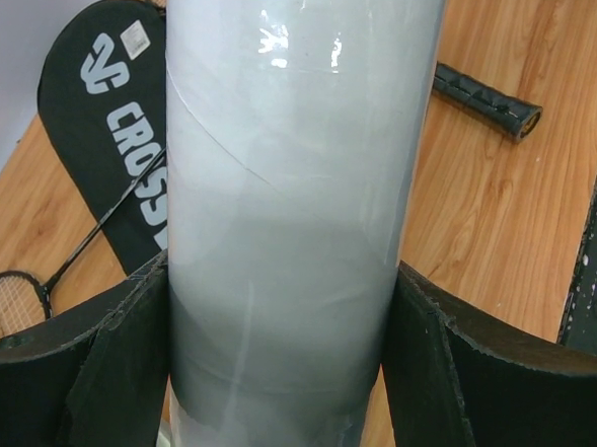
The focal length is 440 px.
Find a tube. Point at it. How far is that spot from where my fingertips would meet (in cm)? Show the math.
Where the fingertips would meet: at (278, 259), depth ≈ 14.9 cm
Tube: at (302, 36), depth ≈ 7.8 cm
Ahead = object depth - fingertip depth = 7.8 - 14.9 = -7.1 cm
Right of the fingertips ≈ 0.5 cm
Down from the fingertips ≈ -4.8 cm
Straight-line distance = √(ahead² + right² + down²) = √((-7.1)² + 0.5² + (-4.8)²) = 8.6 cm
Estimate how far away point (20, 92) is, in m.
0.657
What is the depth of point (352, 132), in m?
0.084
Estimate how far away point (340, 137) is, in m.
0.084
